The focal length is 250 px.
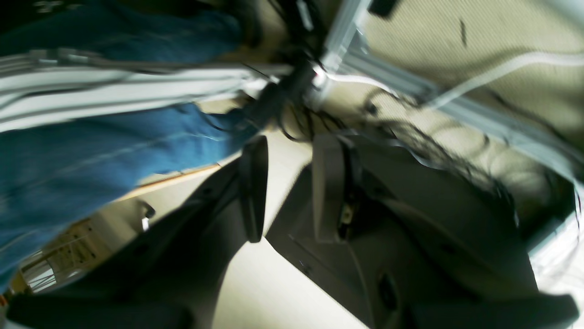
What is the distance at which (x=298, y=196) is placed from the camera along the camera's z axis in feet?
1.58

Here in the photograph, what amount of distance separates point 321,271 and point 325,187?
411 millimetres

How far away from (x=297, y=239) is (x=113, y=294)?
17.79 inches

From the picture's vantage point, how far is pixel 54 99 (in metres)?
0.28

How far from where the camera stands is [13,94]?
25.0 cm

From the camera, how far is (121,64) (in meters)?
0.31

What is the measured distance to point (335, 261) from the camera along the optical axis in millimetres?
446

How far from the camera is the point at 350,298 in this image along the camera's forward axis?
425 millimetres

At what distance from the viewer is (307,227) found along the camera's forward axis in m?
0.48

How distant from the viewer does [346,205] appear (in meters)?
0.09

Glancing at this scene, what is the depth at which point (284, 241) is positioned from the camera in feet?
1.63

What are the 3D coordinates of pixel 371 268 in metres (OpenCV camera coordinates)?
(0.025, 0.034, 0.083)

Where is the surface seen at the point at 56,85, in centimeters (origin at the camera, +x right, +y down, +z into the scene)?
(-26.9, -9.2, 27.3)

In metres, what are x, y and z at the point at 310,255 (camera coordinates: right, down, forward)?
(0.026, 0.166, 0.468)

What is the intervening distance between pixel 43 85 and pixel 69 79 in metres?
0.02

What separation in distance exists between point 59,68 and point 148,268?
33.6 centimetres
